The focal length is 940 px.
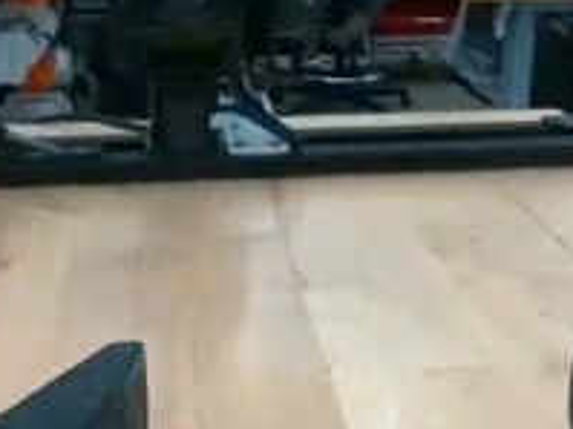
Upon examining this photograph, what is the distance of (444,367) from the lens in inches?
18.57

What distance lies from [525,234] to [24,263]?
12.97 inches

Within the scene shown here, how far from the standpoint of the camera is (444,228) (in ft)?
2.115

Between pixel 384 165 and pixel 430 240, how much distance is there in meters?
0.139

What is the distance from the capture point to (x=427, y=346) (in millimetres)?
490

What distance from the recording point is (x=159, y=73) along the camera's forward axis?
27.60 inches

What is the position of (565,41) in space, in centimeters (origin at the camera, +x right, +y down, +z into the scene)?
(89.5, -55.4, 302.4)

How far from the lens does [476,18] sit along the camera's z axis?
3.075 metres

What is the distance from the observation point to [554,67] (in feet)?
9.973

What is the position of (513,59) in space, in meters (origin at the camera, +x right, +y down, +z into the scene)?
(0.679, -0.464, 2.816)

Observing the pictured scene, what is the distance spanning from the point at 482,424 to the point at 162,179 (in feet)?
1.237

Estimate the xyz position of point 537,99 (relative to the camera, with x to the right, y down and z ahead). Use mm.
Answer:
(810, -373, 3051)

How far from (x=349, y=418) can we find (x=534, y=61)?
2691 millimetres

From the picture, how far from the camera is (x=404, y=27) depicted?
13.356ft

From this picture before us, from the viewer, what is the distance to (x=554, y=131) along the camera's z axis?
2.641 ft

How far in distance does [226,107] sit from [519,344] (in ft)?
1.212

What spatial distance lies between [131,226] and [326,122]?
0.247 m

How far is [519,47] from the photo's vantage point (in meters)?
2.798
